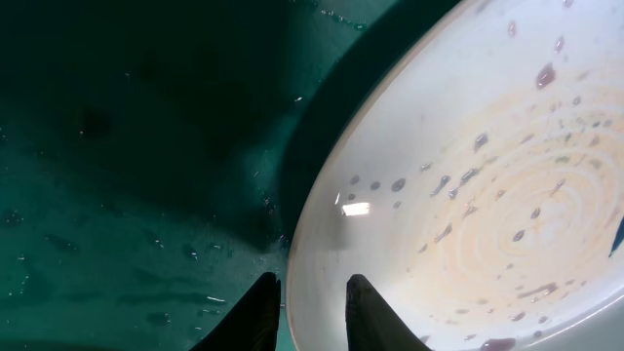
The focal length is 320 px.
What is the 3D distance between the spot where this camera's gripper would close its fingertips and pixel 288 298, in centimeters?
2.2

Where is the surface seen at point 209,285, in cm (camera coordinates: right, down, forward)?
(-3.6, 3.8, 10.9)

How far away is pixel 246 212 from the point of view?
97 mm

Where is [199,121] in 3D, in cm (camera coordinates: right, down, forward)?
(-2.9, -1.4, 8.1)

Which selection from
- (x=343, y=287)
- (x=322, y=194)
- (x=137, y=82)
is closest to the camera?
(x=137, y=82)

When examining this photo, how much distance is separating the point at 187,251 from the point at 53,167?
42 millimetres

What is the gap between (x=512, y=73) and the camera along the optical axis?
8.6 centimetres

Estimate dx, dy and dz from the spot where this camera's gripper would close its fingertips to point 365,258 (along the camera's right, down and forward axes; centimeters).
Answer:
(1.9, -0.5, 1.5)

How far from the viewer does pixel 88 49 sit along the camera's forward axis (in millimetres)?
69

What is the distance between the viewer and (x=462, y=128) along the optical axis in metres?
0.092

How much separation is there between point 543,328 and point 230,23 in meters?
0.192

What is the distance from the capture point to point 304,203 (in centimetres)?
9.8

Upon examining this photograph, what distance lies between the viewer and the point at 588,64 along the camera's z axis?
0.088 metres

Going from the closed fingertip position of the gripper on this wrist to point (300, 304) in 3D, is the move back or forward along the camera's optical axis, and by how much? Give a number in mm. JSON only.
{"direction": "forward", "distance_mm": 20}

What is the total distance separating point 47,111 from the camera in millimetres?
74

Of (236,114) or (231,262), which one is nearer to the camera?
(236,114)

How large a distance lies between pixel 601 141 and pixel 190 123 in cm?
12.8

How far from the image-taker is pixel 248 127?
0.084 metres

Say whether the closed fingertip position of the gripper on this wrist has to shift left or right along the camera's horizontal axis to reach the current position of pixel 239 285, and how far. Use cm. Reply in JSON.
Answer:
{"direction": "left", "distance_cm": 2.5}

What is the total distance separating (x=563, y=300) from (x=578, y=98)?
104 mm

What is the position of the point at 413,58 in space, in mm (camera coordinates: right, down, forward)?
(26, -30, 80)

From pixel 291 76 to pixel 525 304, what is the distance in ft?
0.478

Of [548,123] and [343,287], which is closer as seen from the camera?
[548,123]

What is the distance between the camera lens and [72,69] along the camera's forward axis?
0.232ft

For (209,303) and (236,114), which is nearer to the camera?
(236,114)

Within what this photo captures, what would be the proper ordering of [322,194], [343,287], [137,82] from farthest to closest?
[343,287]
[322,194]
[137,82]

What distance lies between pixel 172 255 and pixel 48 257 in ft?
0.114
